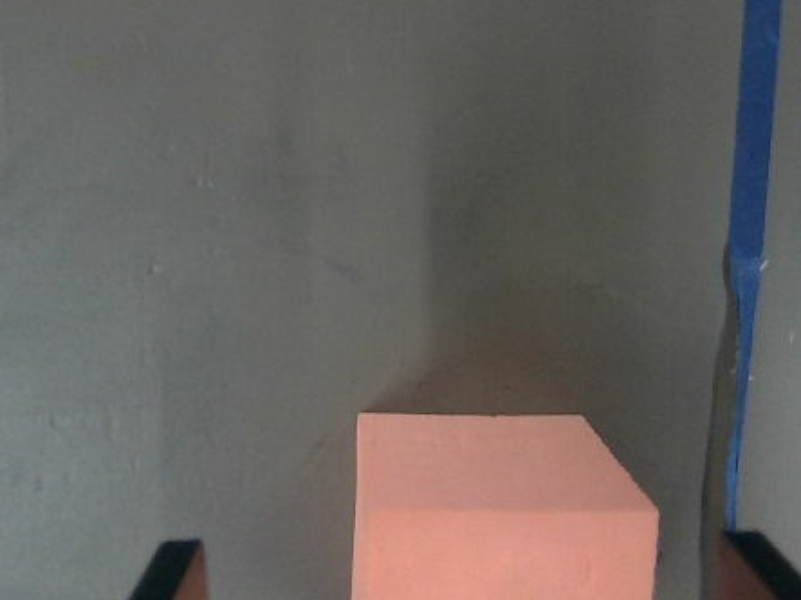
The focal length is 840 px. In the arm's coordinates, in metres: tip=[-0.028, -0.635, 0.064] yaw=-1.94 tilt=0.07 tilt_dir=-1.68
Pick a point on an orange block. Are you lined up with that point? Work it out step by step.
Orange block: at (507, 537)
Spot straight below the gripper: (451, 540)
Gap right in the picture ~ 0.011 m
Gap up in the picture ~ 0.000 m
Picture right, in the arm's axes = (cos(yaw), sin(yaw)) = (cos(-1.94), sin(-1.94)) = (-0.361, -0.933)
Picture up, in the arm's axes = (-sin(yaw), cos(yaw)) = (0.933, -0.361)
Move = gap right * picture right + gap up * picture up = 0.011 * (-0.361, -0.933) + 0.000 * (0.933, -0.361) = (-0.004, -0.010) m
New position = tip + move = (-0.028, -0.635) + (-0.004, -0.010) = (-0.032, -0.645) m
Distance to move = sqrt((-0.004)**2 + (-0.010)**2) = 0.011 m
Lined up (within 0.02 m)? 0.011 < 0.02, so yes
